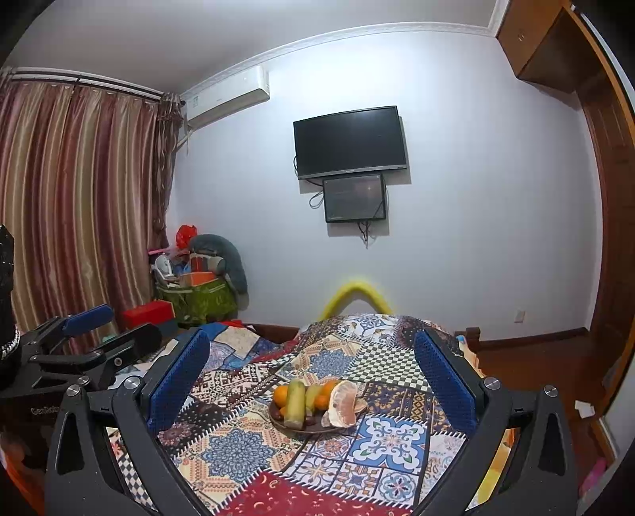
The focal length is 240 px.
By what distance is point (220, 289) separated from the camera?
5.847 ft

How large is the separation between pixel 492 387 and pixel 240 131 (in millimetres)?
2104

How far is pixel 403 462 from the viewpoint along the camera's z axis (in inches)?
10.90

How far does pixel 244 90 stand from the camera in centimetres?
150.7

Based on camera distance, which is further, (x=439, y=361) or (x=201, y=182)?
(x=201, y=182)

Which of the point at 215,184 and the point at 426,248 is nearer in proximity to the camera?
the point at 426,248

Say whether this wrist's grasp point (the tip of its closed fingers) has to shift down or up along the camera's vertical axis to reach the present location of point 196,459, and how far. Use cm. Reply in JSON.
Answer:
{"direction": "down", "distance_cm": 29.5}

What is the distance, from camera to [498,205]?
3.945 feet

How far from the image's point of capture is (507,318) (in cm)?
129.4

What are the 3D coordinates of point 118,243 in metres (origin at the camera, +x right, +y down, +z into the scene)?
(-1.483, -0.157, 1.462)

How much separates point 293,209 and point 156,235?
4.194ft

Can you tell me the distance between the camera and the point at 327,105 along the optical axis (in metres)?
1.46

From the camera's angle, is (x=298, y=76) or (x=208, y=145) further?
(x=208, y=145)

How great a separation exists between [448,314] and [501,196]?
2.871 feet

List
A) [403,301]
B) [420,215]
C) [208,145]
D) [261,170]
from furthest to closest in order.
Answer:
[208,145] > [261,170] > [403,301] > [420,215]

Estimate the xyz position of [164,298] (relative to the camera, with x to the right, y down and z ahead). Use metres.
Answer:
(-1.159, 0.279, 1.692)

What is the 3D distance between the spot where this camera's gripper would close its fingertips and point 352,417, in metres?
0.36

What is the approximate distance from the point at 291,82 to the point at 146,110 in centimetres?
141.5

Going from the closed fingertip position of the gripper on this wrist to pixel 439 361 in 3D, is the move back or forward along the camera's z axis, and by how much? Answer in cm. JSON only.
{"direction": "back", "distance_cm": 4.7}

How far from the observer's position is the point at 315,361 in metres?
0.67

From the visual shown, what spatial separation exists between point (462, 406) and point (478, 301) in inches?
67.01

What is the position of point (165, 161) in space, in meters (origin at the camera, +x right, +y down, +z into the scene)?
(-1.339, -0.938, 1.838)

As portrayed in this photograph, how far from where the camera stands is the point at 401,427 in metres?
0.36

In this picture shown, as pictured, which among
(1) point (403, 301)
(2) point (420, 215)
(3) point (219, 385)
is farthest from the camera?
(1) point (403, 301)

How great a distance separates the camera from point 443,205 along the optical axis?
1342 millimetres

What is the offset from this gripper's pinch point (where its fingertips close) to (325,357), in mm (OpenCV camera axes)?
(43, 239, 553)

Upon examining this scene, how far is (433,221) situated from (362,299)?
69.5cm
